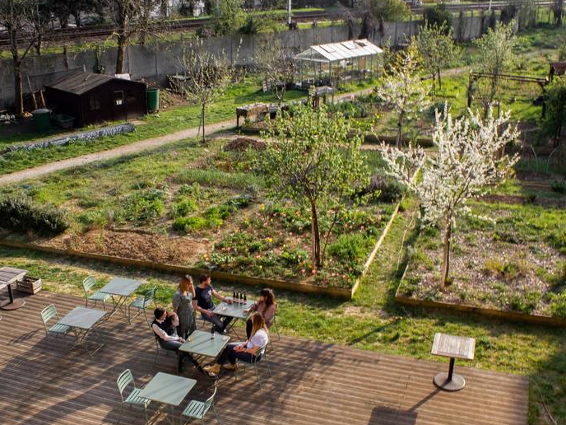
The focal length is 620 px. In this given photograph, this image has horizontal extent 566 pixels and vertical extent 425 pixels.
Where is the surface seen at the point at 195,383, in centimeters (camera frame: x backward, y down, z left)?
(-1021, 281, 144)

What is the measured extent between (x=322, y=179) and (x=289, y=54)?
30.2 m

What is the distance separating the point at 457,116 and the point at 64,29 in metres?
24.8

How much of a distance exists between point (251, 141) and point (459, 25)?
127 feet

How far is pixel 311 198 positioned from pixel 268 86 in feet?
78.9

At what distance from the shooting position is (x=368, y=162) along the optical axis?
22878 millimetres

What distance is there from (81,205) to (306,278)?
8629 mm

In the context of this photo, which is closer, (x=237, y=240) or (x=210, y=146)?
(x=237, y=240)

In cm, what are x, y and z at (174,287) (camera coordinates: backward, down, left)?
(-1437, 174, 249)

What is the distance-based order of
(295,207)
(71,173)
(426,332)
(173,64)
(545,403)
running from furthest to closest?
(173,64), (71,173), (295,207), (426,332), (545,403)

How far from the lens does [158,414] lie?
399 inches

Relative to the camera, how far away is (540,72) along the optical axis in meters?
41.2

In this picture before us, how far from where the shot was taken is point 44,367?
37.3 feet

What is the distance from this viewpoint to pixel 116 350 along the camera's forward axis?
38.9ft

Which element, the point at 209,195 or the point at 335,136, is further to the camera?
the point at 209,195

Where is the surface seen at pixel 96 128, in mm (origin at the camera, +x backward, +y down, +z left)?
(-28437, -3772, 8433)

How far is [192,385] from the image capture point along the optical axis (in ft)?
32.6

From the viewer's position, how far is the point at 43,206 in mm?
17711

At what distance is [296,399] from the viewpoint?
34.0ft

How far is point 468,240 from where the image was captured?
16.2 metres

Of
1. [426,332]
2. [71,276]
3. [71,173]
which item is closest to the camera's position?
[426,332]

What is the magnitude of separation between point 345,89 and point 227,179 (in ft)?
59.5
